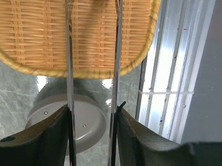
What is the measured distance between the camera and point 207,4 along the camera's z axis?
0.790ft

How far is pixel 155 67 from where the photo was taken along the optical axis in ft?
0.84

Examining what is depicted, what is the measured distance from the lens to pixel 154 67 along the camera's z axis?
256 millimetres

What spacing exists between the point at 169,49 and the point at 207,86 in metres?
0.10

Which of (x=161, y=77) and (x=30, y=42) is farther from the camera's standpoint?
(x=161, y=77)

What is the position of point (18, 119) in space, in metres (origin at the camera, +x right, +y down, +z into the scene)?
(-0.136, 0.054, 0.236)

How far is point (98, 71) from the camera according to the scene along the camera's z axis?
0.22m

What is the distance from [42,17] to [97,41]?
0.230 feet

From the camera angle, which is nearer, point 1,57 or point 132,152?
point 132,152

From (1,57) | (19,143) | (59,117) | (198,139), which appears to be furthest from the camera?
(198,139)

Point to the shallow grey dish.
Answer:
(49, 112)

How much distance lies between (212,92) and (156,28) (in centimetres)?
15.1

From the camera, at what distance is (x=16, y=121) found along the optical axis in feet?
0.77

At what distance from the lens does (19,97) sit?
0.23 m

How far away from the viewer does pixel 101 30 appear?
0.21 meters

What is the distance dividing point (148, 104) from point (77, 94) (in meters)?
0.12

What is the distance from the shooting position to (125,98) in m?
0.26

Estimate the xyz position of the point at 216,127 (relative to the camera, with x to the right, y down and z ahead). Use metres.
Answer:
(0.195, 0.084, 0.320)
